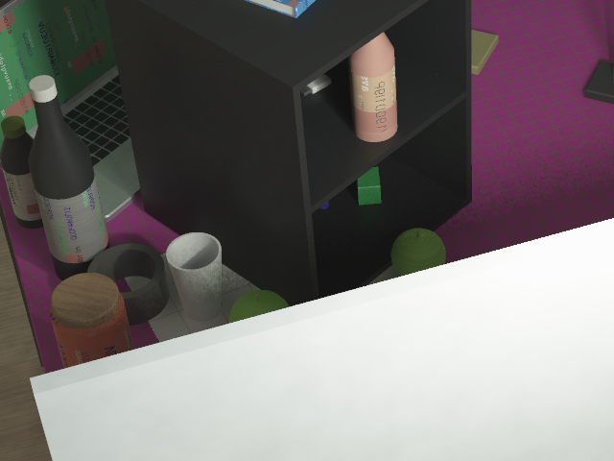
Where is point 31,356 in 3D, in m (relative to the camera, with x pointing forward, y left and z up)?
(3.014, 0.506, -0.231)

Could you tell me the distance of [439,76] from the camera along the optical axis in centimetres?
205.0

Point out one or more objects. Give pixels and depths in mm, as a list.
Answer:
- USB stick (316, 84): 2043 mm
- jar (89, 319): 1856 mm

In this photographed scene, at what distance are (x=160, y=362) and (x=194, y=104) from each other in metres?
0.554

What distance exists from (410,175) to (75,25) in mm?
527

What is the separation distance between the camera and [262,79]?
1799mm

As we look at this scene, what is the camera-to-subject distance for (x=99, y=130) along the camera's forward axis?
2.311 meters

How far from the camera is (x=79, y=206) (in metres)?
2.020

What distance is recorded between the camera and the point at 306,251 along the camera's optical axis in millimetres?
1938

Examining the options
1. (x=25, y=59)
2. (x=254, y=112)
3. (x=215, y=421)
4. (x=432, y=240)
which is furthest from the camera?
(x=25, y=59)

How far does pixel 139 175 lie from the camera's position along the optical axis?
214.8 centimetres

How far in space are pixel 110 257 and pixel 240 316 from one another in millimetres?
217

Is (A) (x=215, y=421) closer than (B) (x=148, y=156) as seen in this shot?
Yes

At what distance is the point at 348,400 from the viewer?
1565 millimetres

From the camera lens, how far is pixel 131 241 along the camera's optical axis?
7.090 ft

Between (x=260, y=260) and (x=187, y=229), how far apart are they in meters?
0.144

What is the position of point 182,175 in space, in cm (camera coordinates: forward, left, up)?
(206.0, 15.6, 6.9)

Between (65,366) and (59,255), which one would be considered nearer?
(65,366)
